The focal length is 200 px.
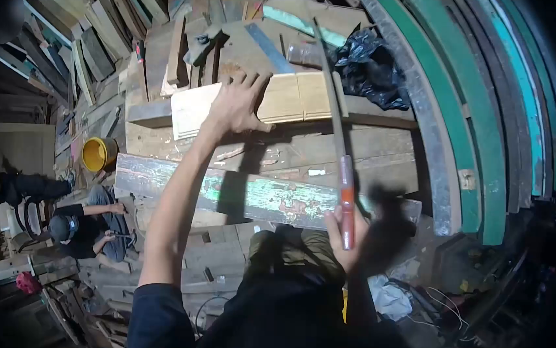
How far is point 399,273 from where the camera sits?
139.4 centimetres

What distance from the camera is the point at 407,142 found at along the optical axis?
0.560 metres

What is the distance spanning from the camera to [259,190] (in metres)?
0.478

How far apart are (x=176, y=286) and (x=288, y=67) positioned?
55.9 centimetres

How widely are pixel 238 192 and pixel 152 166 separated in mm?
244

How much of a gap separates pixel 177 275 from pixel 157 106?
379mm

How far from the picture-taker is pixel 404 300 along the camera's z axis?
3.289ft

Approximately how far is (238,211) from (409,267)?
1745 millimetres

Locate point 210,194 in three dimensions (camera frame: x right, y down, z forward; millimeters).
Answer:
(-164, 50, 470)

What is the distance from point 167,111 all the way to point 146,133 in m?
0.183

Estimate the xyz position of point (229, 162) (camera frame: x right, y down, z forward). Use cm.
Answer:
(-12.7, -3.2, 52.4)

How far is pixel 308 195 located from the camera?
19.18 inches

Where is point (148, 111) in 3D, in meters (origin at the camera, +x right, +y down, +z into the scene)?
(-0.313, -0.154, 0.398)

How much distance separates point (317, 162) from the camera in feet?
1.790

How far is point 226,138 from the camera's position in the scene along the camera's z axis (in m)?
0.518

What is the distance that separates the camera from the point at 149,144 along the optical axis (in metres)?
0.507

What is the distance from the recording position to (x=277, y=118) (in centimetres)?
40.0
